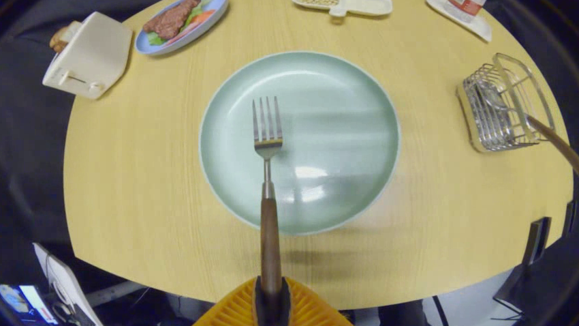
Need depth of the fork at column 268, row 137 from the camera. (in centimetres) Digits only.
21.3
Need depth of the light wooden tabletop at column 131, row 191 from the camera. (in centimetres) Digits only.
27.5
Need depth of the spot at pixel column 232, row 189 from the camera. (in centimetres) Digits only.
22.3
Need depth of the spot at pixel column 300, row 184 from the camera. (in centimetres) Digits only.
22.2
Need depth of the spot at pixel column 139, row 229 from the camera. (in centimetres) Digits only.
26.4
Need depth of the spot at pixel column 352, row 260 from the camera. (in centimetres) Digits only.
20.6
